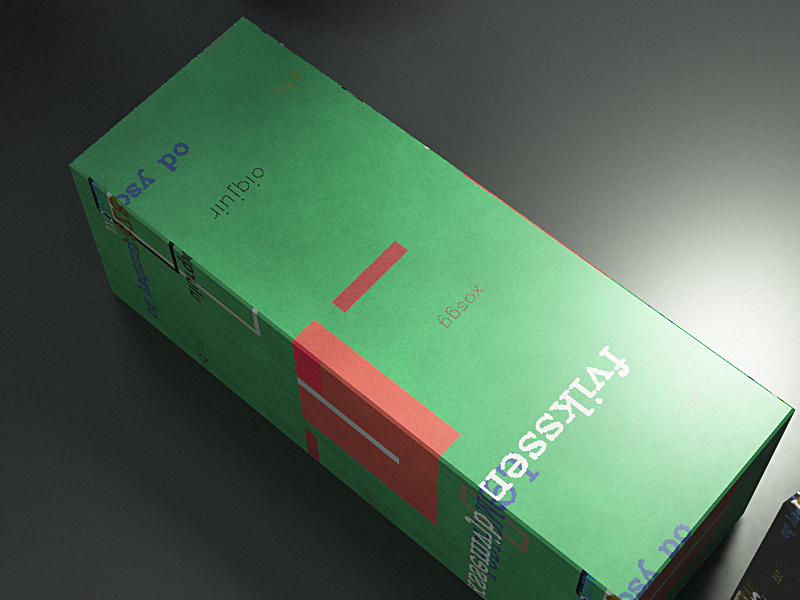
Q1. Is the camera closer to the spot at (340, 90) than to the spot at (27, 116)?
Options: No | Yes
A1. Yes

Q2. Estimate depth: the spot at (302, 309).
Options: 407 millimetres | 1150 millimetres | 684 millimetres
A2. 407 millimetres

Q3. Depth-wise, which is further back, the spot at (298, 215) or the spot at (728, 283)?
Options: the spot at (298, 215) | the spot at (728, 283)
A3. the spot at (728, 283)

